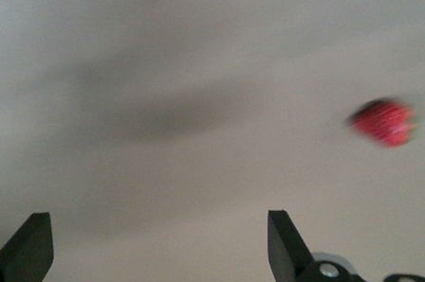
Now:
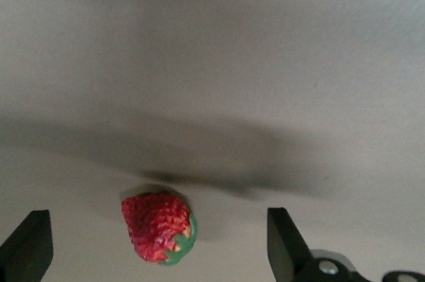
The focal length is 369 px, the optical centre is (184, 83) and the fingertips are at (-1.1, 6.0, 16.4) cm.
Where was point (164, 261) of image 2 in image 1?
[403, 141]
